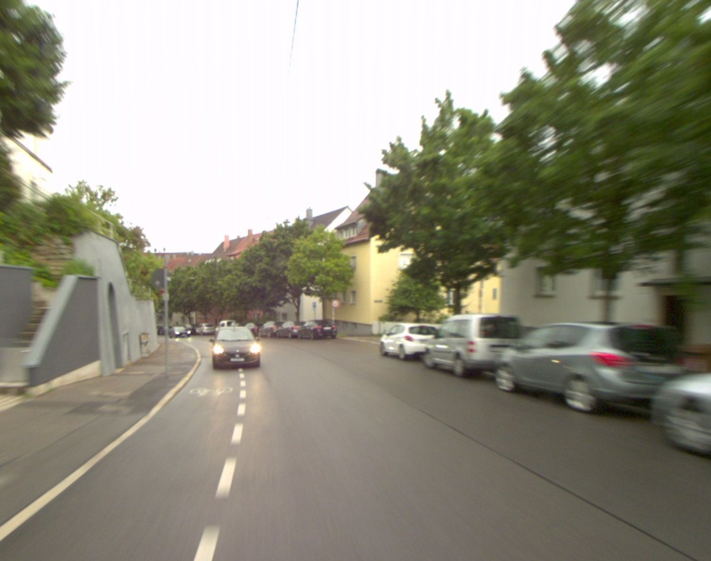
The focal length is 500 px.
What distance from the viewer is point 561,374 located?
32.1 feet

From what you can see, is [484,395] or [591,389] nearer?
[591,389]

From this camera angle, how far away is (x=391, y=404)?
9.76 m

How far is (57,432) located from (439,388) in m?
8.72

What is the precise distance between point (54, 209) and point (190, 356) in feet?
36.5

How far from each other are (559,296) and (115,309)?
56.0 ft

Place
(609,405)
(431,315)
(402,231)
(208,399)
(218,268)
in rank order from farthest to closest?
(218,268), (431,315), (402,231), (208,399), (609,405)

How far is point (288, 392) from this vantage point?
11515mm

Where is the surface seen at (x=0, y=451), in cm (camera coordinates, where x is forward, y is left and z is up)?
(570, 465, -221)

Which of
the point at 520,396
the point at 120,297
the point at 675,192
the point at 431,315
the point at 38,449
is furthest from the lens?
the point at 431,315

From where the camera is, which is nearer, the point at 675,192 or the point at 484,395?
the point at 484,395

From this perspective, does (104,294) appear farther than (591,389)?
Yes

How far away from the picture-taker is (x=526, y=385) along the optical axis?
35.9 ft

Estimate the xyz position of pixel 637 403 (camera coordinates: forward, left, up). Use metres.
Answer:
(8.63, -4.30, -1.99)

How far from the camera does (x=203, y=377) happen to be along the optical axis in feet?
49.6

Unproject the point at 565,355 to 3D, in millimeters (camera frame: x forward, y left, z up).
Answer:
(9754, -3648, -1409)

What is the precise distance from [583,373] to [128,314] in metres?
15.0

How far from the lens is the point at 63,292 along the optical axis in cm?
1074

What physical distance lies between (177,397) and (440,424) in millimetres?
5965

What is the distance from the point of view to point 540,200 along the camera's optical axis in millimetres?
15242

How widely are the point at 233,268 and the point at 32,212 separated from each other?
54.0 metres

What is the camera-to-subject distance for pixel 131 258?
23.0 meters

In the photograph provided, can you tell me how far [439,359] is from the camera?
16438 mm
